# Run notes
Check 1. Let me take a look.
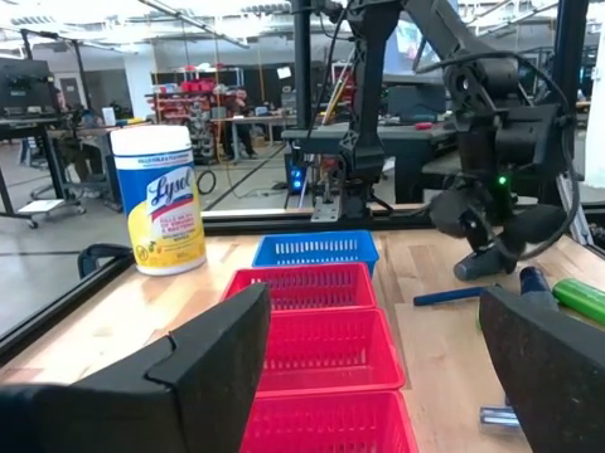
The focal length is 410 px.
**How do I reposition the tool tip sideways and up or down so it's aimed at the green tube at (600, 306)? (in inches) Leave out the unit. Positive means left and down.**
-9.4, +5.7

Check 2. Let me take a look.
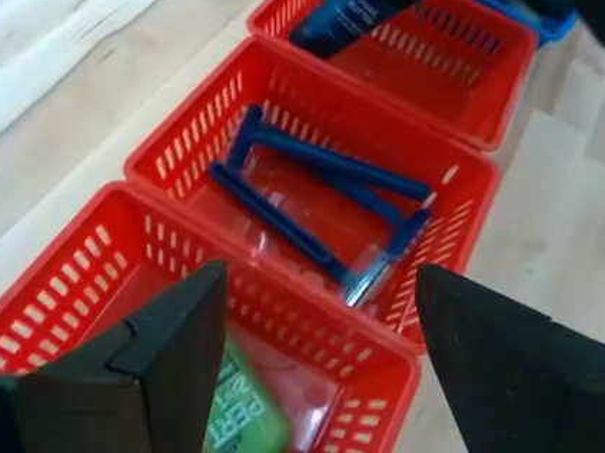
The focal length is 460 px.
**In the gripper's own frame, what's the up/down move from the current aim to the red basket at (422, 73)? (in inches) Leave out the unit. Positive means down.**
-1.1

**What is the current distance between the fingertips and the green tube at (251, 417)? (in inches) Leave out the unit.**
4.3

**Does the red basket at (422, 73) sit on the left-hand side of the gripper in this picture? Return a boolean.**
false

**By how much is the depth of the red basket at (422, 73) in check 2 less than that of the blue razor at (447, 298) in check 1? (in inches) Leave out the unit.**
3.0

